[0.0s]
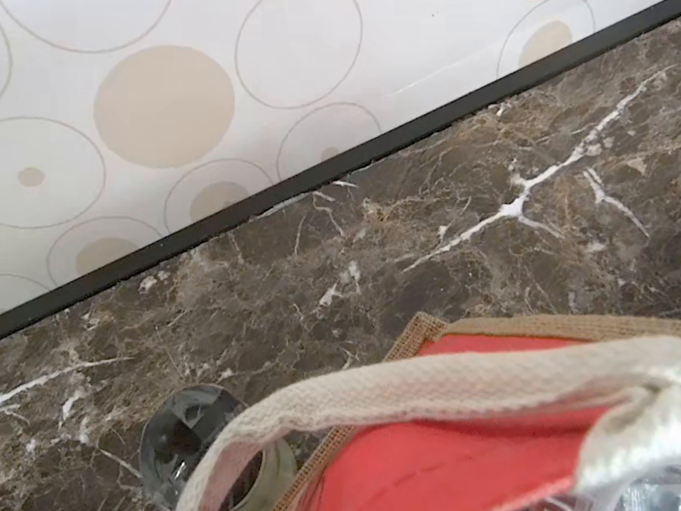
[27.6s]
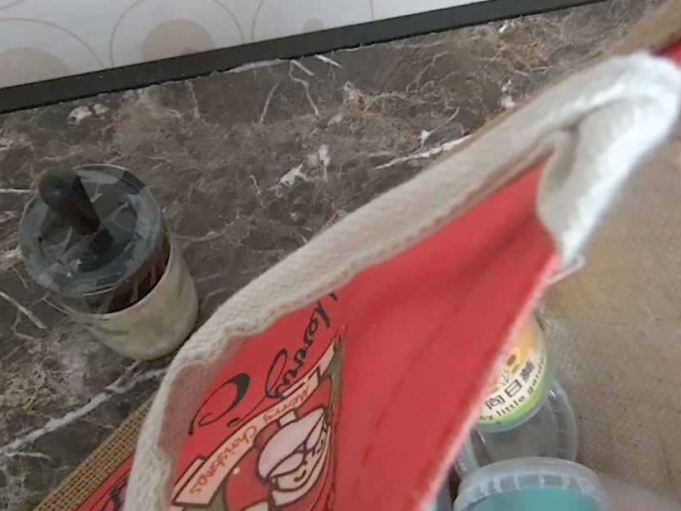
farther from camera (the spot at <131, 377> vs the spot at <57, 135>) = the spot at <57, 135>
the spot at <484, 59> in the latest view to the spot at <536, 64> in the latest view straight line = 4 cm
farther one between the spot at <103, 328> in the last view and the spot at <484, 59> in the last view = the spot at <484, 59> in the last view
